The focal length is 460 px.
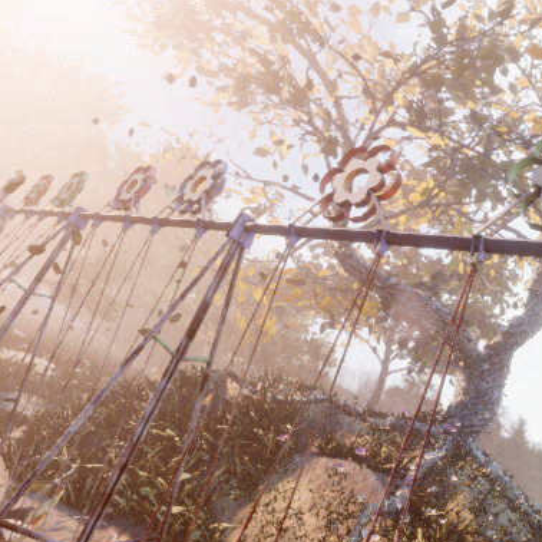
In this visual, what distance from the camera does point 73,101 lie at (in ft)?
237

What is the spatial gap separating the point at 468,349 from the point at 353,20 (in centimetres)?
1612

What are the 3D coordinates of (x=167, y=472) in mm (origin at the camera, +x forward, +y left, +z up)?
(13446, 2654, -5334)

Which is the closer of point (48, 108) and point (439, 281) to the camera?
point (439, 281)

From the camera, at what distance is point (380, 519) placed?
11953 millimetres

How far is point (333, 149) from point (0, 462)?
15026mm

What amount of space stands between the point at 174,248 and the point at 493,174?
1809 inches

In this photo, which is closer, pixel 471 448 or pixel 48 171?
pixel 471 448

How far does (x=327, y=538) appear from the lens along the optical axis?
11.4m

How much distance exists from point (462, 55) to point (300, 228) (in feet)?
41.4

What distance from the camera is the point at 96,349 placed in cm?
5552

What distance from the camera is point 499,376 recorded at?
18356 millimetres

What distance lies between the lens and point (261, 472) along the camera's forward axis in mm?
12793

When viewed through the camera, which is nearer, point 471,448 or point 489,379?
point 471,448

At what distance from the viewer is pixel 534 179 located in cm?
395

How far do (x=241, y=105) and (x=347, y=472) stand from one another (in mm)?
17889

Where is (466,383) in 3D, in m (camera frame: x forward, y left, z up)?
(18.68, -8.23, -4.64)

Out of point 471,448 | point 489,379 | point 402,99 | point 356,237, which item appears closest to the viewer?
point 356,237

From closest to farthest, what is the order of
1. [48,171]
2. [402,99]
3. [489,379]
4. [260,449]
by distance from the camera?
[260,449] → [489,379] → [402,99] → [48,171]

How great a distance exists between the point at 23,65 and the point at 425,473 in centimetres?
7404

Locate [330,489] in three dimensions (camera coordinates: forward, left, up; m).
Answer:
(12.44, -1.65, -5.63)

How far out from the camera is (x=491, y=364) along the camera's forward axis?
1854 cm

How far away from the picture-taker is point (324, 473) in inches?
512
